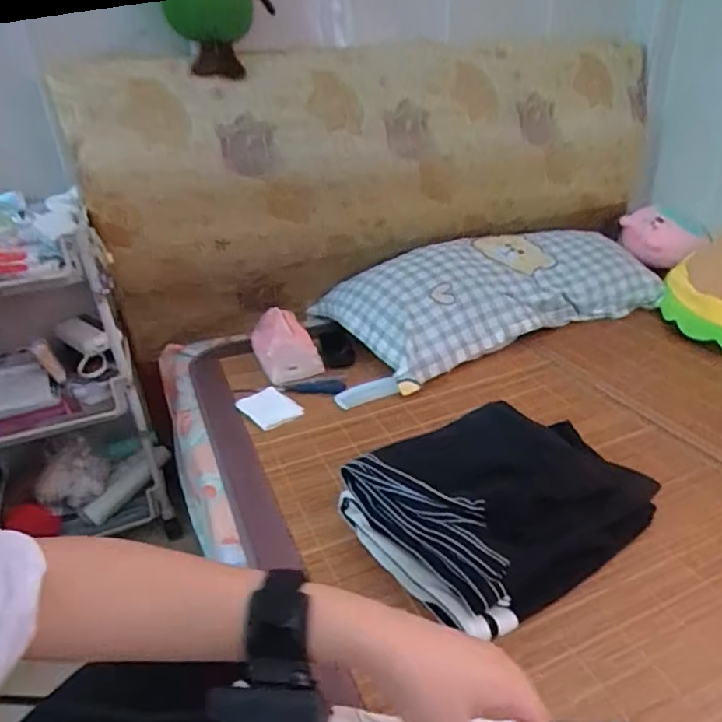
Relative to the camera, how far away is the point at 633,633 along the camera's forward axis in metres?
0.50

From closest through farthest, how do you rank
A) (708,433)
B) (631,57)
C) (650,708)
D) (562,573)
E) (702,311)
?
(650,708) → (562,573) → (708,433) → (702,311) → (631,57)

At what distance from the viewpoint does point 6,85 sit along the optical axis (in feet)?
2.62

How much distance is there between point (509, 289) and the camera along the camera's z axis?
100.1 centimetres

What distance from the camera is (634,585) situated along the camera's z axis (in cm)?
54.1

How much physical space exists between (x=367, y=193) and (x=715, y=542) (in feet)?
2.51

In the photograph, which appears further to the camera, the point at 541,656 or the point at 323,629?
the point at 541,656

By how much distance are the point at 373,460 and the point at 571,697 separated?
0.29 metres

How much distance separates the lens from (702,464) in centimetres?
68.7

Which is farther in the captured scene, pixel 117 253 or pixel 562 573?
pixel 117 253

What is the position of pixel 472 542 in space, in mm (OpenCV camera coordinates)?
(105, 172, 514)

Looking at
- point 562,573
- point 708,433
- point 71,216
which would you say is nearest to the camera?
point 562,573

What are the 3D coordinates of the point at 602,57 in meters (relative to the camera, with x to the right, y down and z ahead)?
(0.537, -0.674, 1.210)

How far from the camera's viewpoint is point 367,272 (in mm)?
1060

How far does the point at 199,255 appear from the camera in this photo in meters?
0.92

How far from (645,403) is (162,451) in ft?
2.75

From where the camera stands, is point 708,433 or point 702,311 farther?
point 702,311

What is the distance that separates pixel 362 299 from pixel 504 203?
15.42 inches

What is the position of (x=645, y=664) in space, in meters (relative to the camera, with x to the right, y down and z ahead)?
(0.248, 0.264, 0.474)

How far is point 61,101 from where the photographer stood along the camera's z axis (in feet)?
2.65

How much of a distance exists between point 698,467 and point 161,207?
849mm

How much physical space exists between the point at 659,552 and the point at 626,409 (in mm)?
275

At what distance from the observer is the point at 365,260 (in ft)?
3.58
